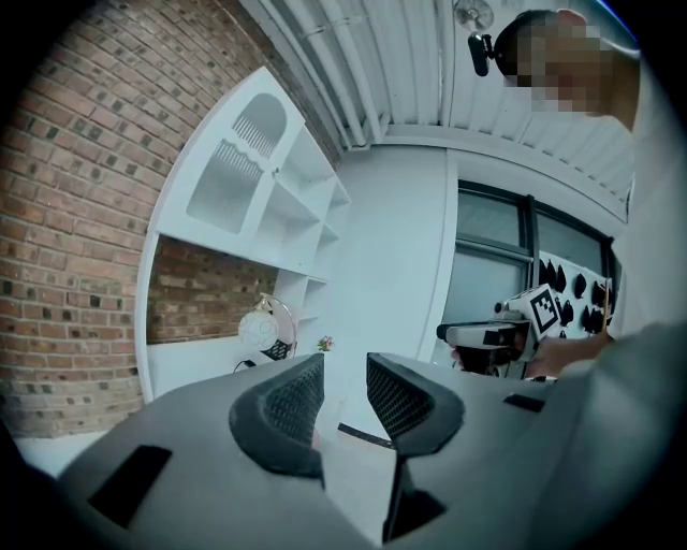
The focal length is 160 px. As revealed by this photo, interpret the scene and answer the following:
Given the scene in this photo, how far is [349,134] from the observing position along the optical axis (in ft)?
4.149

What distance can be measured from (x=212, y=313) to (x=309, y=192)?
3.013ft

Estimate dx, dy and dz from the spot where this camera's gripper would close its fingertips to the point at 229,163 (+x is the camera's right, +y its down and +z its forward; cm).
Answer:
(-35.7, -38.6, 26.5)

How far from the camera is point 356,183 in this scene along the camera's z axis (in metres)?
1.452

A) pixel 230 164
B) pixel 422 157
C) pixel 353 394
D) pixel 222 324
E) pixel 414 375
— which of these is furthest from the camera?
pixel 422 157

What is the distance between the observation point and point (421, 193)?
4.102 feet

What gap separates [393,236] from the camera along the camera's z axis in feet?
4.093

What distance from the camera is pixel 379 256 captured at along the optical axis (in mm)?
1247

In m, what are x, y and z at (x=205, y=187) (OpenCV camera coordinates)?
(-0.385, -0.239, 0.336)

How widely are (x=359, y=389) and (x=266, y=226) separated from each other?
1.308m

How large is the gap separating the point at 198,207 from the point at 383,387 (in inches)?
21.59

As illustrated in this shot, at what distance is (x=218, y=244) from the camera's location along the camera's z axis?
409 millimetres

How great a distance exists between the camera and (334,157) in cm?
146.8

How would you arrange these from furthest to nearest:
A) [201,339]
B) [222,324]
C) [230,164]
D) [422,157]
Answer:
[422,157] → [222,324] → [201,339] → [230,164]

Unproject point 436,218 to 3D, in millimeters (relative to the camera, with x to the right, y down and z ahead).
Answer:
(744, -446, 1180)

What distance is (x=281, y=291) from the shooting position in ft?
3.146

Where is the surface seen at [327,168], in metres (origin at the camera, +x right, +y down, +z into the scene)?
(-0.101, -0.641, 0.882)

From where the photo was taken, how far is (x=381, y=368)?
0.082 metres

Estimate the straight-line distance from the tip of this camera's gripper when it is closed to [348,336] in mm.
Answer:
1161

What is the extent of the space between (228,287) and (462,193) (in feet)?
7.663

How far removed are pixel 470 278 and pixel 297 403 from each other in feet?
5.663

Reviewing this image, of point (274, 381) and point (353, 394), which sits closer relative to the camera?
point (274, 381)

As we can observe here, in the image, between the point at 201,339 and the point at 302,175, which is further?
the point at 302,175

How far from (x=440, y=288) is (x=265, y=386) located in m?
1.265

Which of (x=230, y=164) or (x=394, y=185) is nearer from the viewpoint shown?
(x=230, y=164)

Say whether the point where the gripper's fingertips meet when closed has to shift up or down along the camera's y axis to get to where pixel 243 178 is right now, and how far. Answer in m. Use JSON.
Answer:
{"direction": "up", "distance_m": 0.362}

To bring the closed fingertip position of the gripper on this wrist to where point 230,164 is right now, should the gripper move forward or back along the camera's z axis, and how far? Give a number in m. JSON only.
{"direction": "forward", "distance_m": 0.269}
